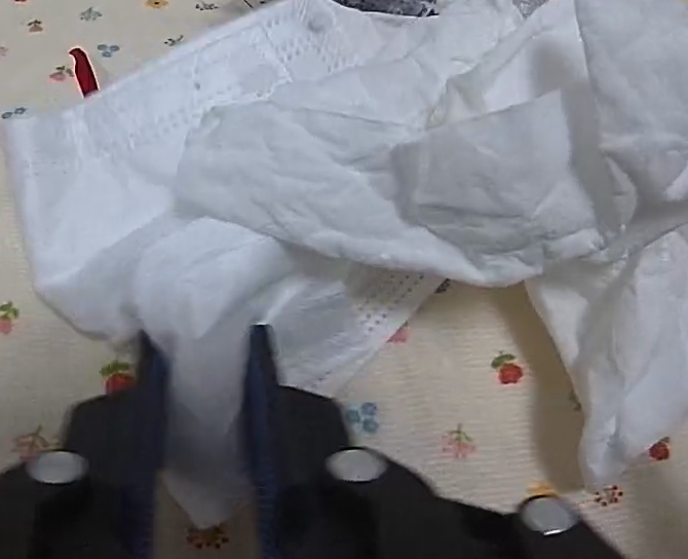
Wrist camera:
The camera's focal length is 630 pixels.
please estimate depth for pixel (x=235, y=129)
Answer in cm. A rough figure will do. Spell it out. twelve centimetres
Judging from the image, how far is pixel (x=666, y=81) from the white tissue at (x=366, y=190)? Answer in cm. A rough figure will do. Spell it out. six centimetres
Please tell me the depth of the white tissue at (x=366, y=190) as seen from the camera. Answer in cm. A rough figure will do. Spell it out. twelve centimetres
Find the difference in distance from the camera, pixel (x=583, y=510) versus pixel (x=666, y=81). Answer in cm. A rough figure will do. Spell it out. three centimetres
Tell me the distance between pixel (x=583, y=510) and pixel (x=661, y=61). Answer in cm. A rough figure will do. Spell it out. nine centimetres
